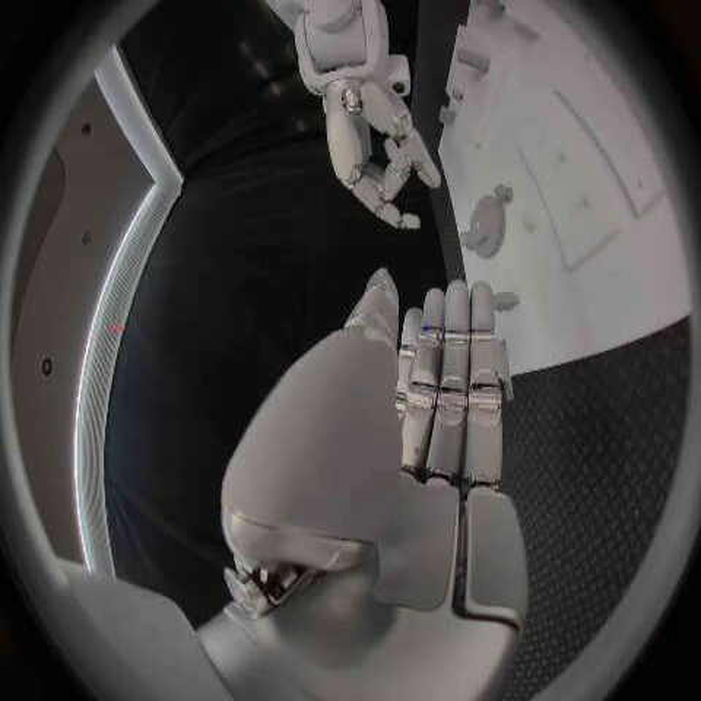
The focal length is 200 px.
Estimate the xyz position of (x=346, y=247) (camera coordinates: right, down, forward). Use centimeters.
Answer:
(-3.1, -32.1, 74.4)

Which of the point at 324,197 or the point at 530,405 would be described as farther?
the point at 324,197

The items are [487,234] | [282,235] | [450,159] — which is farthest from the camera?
[282,235]

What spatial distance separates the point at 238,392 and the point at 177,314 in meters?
0.509

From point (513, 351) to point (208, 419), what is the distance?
0.838 m

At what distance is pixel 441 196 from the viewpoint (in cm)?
34.7

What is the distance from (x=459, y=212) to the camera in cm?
27.9

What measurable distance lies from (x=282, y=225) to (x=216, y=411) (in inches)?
26.48

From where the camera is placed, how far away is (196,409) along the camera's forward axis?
59.9 centimetres

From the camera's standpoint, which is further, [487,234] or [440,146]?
[440,146]

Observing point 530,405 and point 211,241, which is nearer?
point 530,405

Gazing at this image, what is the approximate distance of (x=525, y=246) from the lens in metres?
0.142

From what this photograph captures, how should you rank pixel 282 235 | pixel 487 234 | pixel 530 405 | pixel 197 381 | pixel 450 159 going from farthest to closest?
pixel 282 235, pixel 197 381, pixel 450 159, pixel 487 234, pixel 530 405

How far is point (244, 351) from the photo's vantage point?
652 millimetres

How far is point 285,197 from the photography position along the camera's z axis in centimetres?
84.1

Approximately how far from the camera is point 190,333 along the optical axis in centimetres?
68.0

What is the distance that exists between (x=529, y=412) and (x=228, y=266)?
3.330 ft

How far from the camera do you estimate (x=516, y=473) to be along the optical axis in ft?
0.507

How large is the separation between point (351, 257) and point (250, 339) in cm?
44.5

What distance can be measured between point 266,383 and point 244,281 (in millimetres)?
372

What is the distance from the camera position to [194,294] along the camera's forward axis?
2.400ft

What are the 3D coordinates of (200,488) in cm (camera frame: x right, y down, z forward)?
(-56.0, 40.3, 52.7)

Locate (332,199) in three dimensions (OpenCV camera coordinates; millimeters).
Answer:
(-104, -555, 818)
